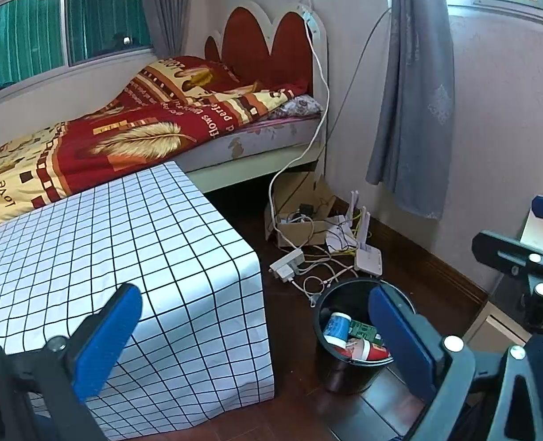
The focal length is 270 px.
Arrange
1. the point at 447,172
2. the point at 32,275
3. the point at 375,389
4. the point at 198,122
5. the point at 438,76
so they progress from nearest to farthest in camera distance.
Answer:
the point at 32,275, the point at 438,76, the point at 375,389, the point at 447,172, the point at 198,122

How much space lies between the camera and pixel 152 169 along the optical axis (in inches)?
29.59

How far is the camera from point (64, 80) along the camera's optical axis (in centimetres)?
145.5

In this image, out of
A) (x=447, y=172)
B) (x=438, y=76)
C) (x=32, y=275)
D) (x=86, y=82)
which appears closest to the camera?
(x=32, y=275)

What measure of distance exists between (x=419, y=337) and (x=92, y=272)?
47.5 cm

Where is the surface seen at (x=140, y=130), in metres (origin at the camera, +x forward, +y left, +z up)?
(0.803, 0.441, 0.304)

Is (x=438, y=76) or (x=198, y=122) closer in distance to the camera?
(x=438, y=76)

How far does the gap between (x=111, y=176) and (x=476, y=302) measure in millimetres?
1342

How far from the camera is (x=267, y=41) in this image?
1.233m

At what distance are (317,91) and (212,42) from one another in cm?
125.9

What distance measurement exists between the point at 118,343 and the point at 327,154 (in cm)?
128.4

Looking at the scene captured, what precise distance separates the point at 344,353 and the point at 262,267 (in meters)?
0.517

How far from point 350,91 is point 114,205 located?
974mm

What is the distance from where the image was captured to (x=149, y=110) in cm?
109.5

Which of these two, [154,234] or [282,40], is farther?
[282,40]

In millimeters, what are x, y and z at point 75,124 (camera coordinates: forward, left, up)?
(1172, 1109, 542)

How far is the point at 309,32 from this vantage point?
0.972 meters

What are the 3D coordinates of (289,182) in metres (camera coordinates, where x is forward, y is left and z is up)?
(1.269, -0.088, 0.180)

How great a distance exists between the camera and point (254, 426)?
1.746ft

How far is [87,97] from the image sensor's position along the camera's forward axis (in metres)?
1.623

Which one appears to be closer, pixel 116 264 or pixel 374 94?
pixel 116 264

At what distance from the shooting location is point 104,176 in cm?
70.3

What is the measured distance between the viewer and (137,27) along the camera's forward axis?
1671 millimetres
